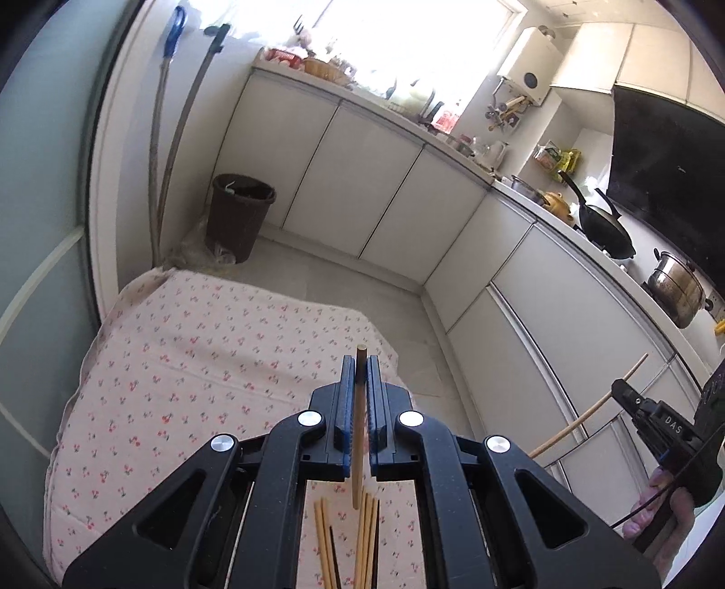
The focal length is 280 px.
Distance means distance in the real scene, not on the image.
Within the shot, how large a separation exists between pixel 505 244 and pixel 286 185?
0.95 metres

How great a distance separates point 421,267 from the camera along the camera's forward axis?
145.2cm

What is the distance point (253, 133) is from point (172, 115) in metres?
0.53

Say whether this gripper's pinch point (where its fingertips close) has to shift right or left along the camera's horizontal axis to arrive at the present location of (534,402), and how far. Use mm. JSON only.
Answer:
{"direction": "right", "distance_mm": 534}

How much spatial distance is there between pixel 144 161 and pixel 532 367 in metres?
1.20

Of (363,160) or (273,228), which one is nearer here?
(363,160)

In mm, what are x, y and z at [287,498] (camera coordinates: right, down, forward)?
(-17, 45, 49)

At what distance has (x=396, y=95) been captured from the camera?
1.27 meters

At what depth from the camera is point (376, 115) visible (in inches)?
37.82

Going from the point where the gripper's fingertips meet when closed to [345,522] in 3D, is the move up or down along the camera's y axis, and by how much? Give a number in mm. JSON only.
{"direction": "down", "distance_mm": 289}

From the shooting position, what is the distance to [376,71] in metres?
1.26

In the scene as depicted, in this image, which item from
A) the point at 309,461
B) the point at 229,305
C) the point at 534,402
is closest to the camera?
the point at 309,461

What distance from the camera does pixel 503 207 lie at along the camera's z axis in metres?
1.08

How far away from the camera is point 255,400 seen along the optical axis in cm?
40.1

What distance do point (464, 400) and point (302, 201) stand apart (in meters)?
1.09

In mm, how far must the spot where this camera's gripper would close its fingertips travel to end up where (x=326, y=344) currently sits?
449

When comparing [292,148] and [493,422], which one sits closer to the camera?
[493,422]

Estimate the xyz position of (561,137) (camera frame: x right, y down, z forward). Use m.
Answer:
(1.249, -0.992, 1.208)

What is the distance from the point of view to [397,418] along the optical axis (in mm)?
79

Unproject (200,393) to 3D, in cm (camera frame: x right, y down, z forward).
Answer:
(-24.7, 14.9, 35.7)

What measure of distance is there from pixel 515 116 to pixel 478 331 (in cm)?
149.9

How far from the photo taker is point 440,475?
0.06m

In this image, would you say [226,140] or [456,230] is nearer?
[226,140]

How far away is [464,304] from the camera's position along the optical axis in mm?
1165

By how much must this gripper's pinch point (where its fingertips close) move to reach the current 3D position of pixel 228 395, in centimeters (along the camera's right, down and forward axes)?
(-20.8, 12.1, 25.2)

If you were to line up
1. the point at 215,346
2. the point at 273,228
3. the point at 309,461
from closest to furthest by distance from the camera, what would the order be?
the point at 309,461 < the point at 215,346 < the point at 273,228

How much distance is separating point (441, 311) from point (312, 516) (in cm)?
113.0
